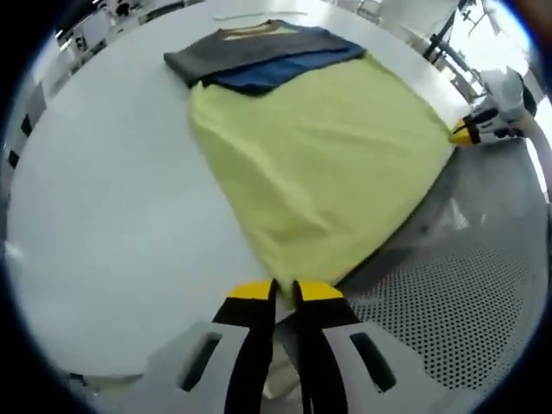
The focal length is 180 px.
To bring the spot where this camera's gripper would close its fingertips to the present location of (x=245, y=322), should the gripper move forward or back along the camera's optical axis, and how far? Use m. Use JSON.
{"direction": "back", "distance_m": 0.057}

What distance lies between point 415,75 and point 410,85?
106 millimetres

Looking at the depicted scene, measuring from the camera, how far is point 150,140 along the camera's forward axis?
14.2cm

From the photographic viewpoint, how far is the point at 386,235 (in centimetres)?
14.0

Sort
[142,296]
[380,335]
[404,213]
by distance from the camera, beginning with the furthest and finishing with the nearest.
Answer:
[404,213] > [142,296] > [380,335]

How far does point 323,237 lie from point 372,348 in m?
0.091

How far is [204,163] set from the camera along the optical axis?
141 millimetres

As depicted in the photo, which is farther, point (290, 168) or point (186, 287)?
point (290, 168)

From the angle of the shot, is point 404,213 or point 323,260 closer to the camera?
point 323,260

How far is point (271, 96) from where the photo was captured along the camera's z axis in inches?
6.68

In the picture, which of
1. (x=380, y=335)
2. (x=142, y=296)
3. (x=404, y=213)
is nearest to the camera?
(x=380, y=335)

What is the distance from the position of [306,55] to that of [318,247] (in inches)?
10.56

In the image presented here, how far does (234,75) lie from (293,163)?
14.0 centimetres

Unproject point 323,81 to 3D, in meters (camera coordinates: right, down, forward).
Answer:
(0.050, -0.153, 0.190)

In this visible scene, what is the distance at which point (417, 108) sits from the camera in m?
0.213

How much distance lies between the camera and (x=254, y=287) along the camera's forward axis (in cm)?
9.9

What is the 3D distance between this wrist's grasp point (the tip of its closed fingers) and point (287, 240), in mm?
25

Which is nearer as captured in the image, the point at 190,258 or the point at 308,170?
the point at 190,258

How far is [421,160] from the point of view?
6.86 inches

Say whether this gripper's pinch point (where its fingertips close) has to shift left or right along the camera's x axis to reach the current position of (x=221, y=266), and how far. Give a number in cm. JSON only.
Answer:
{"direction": "left", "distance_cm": 4.1}

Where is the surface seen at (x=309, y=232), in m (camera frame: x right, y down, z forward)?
(0.019, 0.021, 0.132)

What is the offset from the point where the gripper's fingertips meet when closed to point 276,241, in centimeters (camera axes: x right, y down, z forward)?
(-0.2, -2.4, 0.3)

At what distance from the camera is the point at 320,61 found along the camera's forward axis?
207 millimetres

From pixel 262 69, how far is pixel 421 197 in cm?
24.0

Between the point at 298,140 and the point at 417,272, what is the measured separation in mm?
177

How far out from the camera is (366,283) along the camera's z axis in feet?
0.435

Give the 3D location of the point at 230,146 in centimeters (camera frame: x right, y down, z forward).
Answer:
(-4.2, -4.6, 13.9)
